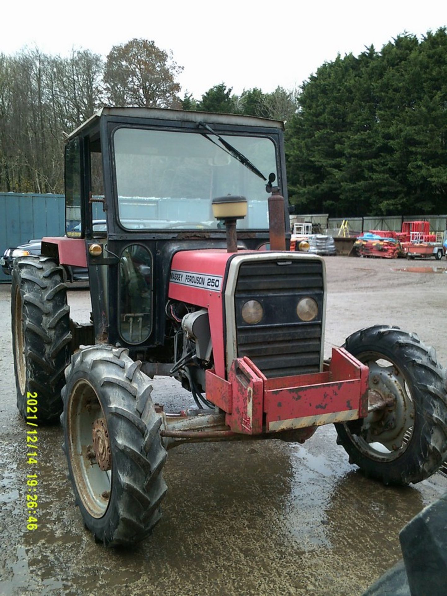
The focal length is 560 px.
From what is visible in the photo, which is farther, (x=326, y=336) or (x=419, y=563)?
(x=326, y=336)

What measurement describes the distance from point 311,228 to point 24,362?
32.0 meters

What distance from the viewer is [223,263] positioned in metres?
3.32

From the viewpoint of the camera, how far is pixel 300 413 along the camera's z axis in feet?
10.0

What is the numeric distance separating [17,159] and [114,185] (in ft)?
75.3

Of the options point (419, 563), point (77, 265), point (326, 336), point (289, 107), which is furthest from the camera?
point (289, 107)

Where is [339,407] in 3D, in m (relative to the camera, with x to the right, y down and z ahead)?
(0.65, 0.62, 3.15)

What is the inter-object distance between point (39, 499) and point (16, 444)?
1.05 m

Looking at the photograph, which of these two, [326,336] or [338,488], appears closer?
[338,488]

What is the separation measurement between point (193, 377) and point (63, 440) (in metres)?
1.01

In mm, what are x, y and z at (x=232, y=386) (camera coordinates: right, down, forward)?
(51, 496, 3135)

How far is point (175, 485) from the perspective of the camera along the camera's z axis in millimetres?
3836

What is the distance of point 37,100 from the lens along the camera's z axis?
2483 cm

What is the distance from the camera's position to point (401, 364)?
3.55m

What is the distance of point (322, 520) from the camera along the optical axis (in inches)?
133

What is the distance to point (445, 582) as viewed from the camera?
0.96 meters

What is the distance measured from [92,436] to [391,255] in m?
24.0

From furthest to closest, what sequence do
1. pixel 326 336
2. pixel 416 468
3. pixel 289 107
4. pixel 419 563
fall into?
pixel 289 107
pixel 326 336
pixel 416 468
pixel 419 563

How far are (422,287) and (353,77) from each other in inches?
1128

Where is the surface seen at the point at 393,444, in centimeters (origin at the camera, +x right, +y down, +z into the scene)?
(112, 96, 370)

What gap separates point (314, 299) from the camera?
3.46 metres

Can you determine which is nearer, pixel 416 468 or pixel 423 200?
pixel 416 468

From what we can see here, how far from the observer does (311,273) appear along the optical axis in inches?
135
